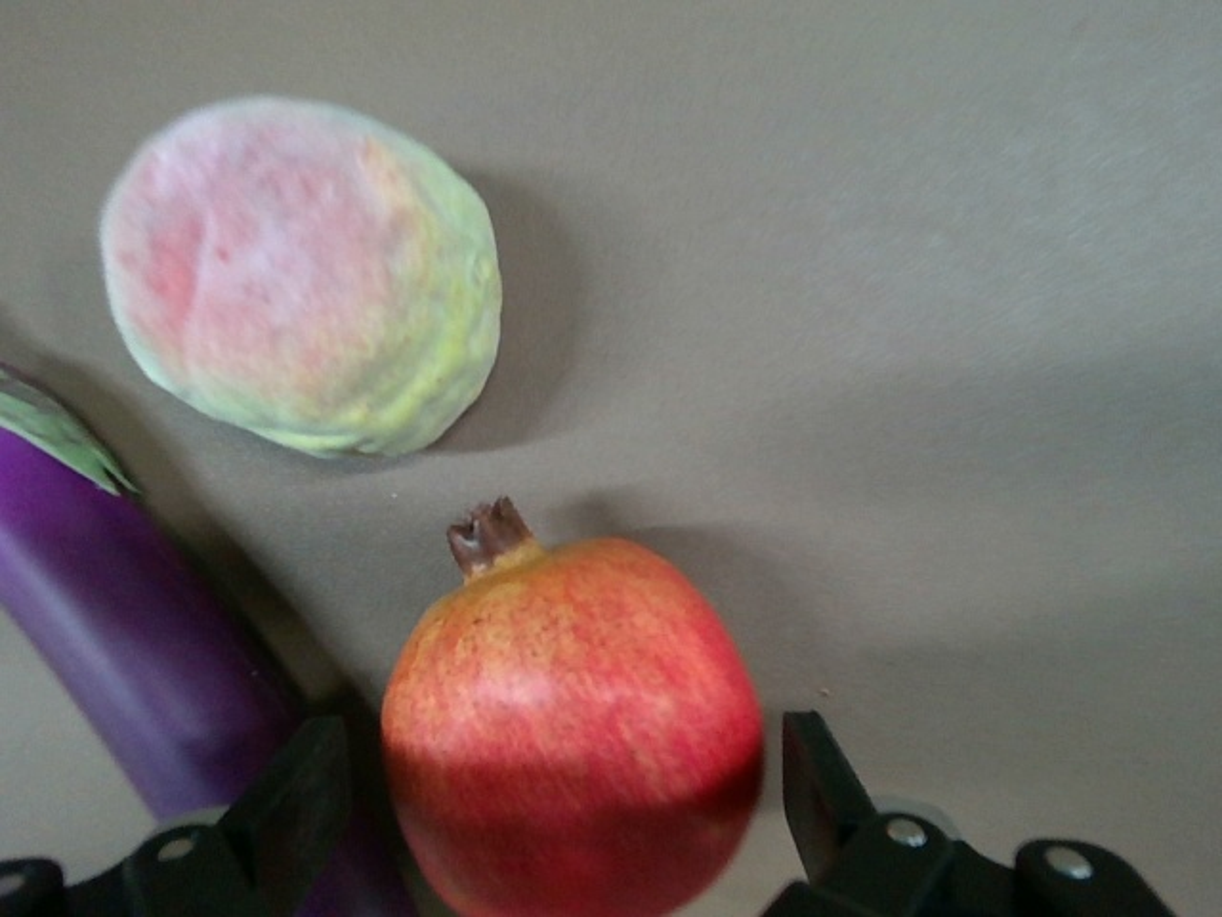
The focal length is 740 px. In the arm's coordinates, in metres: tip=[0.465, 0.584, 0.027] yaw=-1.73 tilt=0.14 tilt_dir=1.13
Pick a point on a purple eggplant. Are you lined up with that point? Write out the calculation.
Purple eggplant: at (132, 633)
Spot straight below the gripper: (566, 730)
Gap right in the picture ≈ -0.091 m
Gap up in the picture ≈ 0.025 m
Picture right, in the arm's axes = (cos(yaw), sin(yaw)) = (cos(-1.73), sin(-1.73)) = (-0.159, -0.987)
Picture up, in the arm's axes = (-sin(yaw), cos(yaw)) = (0.987, -0.159)
Move = gap right × picture right + gap up × picture up = -0.091 × (-0.159, -0.987) + 0.025 × (0.987, -0.159) = (0.039, 0.086) m
New position = tip + move = (0.465, 0.584) + (0.039, 0.086) = (0.504, 0.670) m
Length of the move = √(0.039² + 0.086²) = 0.094 m
Lined up (within 0.02 m)? 0.094 ≥ 0.02, so no
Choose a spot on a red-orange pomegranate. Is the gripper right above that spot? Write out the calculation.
Red-orange pomegranate: at (573, 705)
Spot straight below the gripper: (566, 730)
Gap right in the picture ≈ 0.010 m
Gap up in the picture ≈ 0.023 m
Picture right, in the arm's axes = (cos(yaw), sin(yaw)) = (cos(-1.73), sin(-1.73)) = (-0.159, -0.987)
Picture up, in the arm's axes = (-sin(yaw), cos(yaw)) = (0.987, -0.159)
Move = gap right × picture right + gap up × picture up = 0.010 × (-0.159, -0.987) + 0.023 × (0.987, -0.159) = (0.021, -0.014) m
New position = tip + move = (0.465, 0.584) + (0.021, -0.014) = (0.486, 0.570) m
Length of the move = √(0.021² + (-0.014)²) = 0.025 m
Lined up (within 0.02 m)? 0.025 ≥ 0.02, so no
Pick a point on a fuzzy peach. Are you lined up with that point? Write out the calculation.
Fuzzy peach: at (304, 276)
Spot straight below the gripper: (566, 730)
Gap right in the picture ≈ -0.038 m
Gap up in the picture ≈ 0.095 m
Picture right, in the arm's axes = (cos(yaw), sin(yaw)) = (cos(-1.73), sin(-1.73)) = (-0.159, -0.987)
Picture up, in the arm's axes = (-sin(yaw), cos(yaw)) = (0.987, -0.159)
Move = gap right × picture right + gap up × picture up = -0.038 × (-0.159, -0.987) + 0.095 × (0.987, -0.159) = (0.100, 0.022) m
New position = tip + move = (0.465, 0.584) + (0.100, 0.022) = (0.565, 0.606) m
Length of the move = √(0.100² + 0.022²) = 0.102 m
Lined up (within 0.02 m)? 0.102 ≥ 0.02, so no
